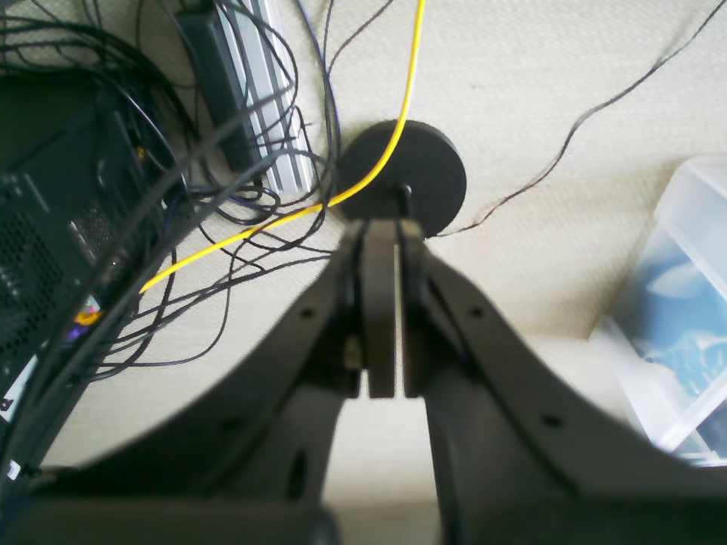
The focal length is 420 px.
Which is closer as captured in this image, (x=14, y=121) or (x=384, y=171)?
(x=14, y=121)

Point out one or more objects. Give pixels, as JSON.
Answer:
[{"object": "yellow cable", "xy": [363, 182]}]

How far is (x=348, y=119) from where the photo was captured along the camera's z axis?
0.581 meters

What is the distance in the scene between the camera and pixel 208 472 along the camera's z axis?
0.170 feet

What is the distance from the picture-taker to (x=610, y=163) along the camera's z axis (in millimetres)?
620

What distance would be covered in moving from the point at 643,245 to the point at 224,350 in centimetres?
84.1

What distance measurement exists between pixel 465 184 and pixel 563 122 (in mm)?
164

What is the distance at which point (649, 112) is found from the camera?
1.866 feet

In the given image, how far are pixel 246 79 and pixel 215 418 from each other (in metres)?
0.526

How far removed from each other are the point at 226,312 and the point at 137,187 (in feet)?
1.099

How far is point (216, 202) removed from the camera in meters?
0.614

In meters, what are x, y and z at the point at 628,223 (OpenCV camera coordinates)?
(0.465, -0.086, 0.691)

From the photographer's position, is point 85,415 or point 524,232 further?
point 85,415

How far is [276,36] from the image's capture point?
496 millimetres

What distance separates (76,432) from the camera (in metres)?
1.085

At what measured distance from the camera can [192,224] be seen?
62.8 centimetres

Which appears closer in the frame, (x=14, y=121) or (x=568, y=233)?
(x=14, y=121)

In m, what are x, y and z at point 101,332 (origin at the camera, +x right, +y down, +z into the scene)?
(-0.276, 0.064, 0.460)
